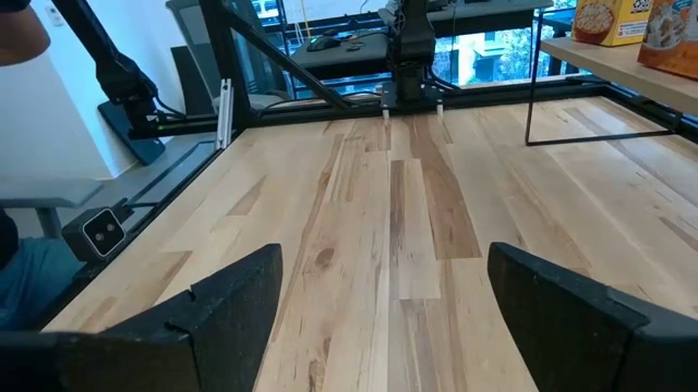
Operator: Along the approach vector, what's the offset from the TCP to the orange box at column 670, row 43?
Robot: 19.1 centimetres along the approach axis.
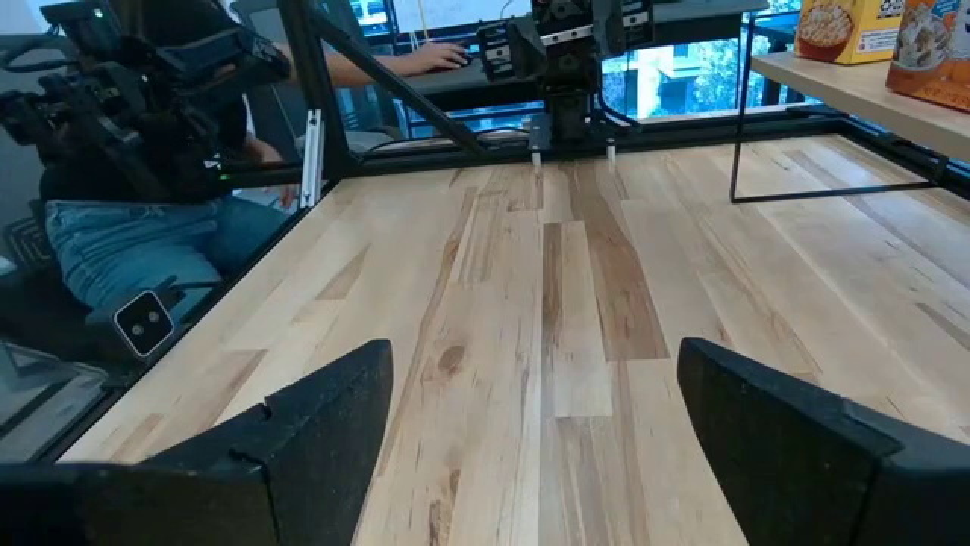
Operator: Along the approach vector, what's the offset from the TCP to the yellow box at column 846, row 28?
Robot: 31.1 centimetres along the approach axis.
